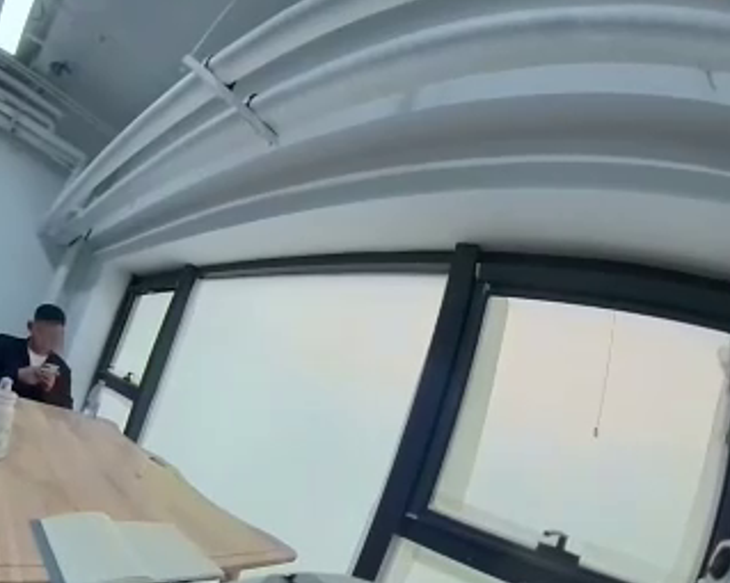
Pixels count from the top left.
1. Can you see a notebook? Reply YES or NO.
YES
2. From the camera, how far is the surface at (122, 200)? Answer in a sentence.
The estimated depth of the surface at (122, 200) from the camera is 177.4 centimeters.
